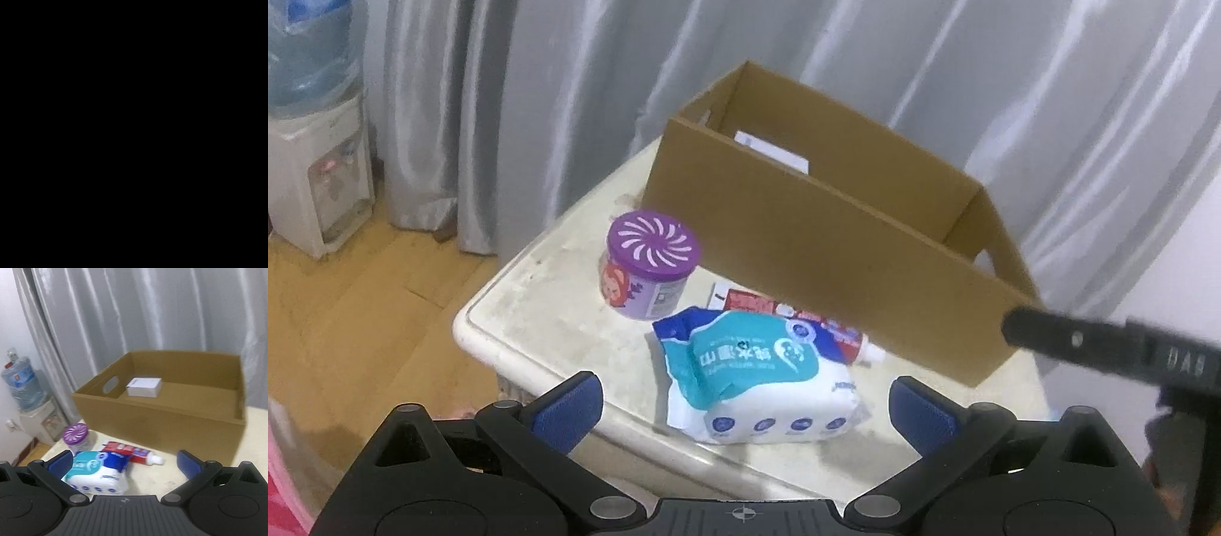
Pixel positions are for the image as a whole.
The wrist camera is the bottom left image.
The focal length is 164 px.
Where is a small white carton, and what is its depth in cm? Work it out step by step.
Location: (144, 386)
Edge pixels: (126, 387), (160, 387)
Span in the image = 160 - 126 = 34 px
Actual span ≈ 10.5 cm
Distance from the camera = focal length · actual span / span in the image = 164 · 10.5 / 34 = 50.6 cm
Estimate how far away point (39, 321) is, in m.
0.71
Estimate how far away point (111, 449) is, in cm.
33.6
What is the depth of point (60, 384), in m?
1.06
